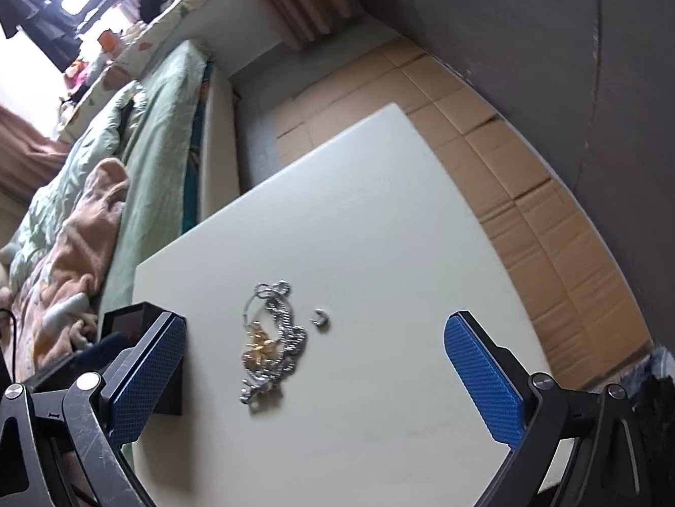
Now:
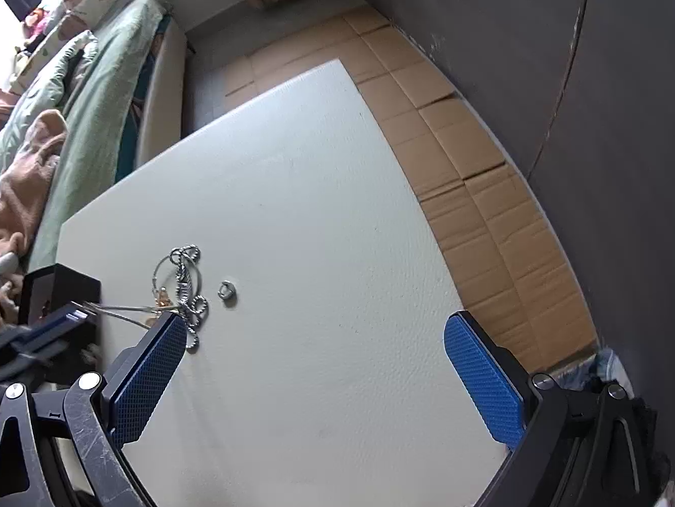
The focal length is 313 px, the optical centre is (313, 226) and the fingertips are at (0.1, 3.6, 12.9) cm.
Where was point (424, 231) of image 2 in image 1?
[492, 250]
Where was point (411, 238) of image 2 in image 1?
[481, 256]
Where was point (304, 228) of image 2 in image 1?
[388, 258]
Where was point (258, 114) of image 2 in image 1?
[331, 158]
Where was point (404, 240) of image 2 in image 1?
[476, 259]
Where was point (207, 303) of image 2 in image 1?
[305, 332]
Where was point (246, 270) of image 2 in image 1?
[339, 299]
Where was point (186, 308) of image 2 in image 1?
[285, 338]
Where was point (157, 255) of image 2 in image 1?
[246, 293]
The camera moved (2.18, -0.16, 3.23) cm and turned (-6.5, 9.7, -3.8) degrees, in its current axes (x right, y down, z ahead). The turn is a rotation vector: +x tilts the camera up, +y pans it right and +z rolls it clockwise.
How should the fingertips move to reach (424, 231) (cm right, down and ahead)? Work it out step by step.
Same point in image 1: (492, 250)
Lens distortion: too large to triangulate
Depth by eye ~ 17.8 cm
Right of the camera ~ 6.6 cm
Down from the camera ~ 0.3 cm
Offset = (right, down, depth) - fingertips = (6.6, 0.3, 17.8) - (0.1, 3.6, 12.9) = (6.5, -3.3, 4.9) cm
Between the fingers? no
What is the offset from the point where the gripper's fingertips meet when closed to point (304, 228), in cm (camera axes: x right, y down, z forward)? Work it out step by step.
Same point in image 1: (388, 258)
Lens distortion: too large to triangulate
Depth by eye ~ 21.1 cm
Right of the camera = (x - centre x) * depth / focal length = (304 - 313) * 21.1 / 313 = -0.6 cm
Down from the camera = (y - centre y) * depth / focal length = (228 - 226) * 21.1 / 313 = 0.1 cm
Offset = (right, down, depth) - fingertips = (-0.6, 0.1, 21.1) - (0.1, 3.6, 12.9) = (-0.7, -3.5, 8.2) cm
Between the fingers? no
